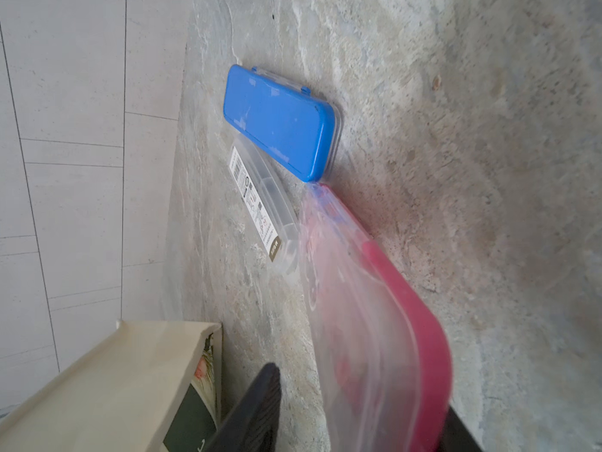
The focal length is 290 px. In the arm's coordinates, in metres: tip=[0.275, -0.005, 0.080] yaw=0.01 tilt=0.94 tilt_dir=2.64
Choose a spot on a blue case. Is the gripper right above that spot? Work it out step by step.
Blue case: pixel (289, 122)
Going straight down, the gripper lands at: (448, 315)
Gap right in the picture ≈ -0.110 m
Gap up in the picture ≈ 0.098 m
Picture right, in the arm's axes = (cos(yaw), sin(yaw)) = (cos(0.01), sin(0.01)) = (1.000, 0.010)
Picture up, in the arm's axes = (-sin(yaw), cos(yaw)) = (-0.010, 1.000)
Move = gap right × picture right + gap up × picture up = -0.110 × (1.000, 0.010) + 0.098 × (-0.010, 1.000) = (-0.111, 0.097) m
Goal = tip + move = (0.275, -0.005) + (-0.111, 0.097) = (0.164, 0.092) m
Length of the move = √((-0.111)² + 0.097²) = 0.147 m
Lined up (within 0.02 m)? 0.147 ≥ 0.02, so no
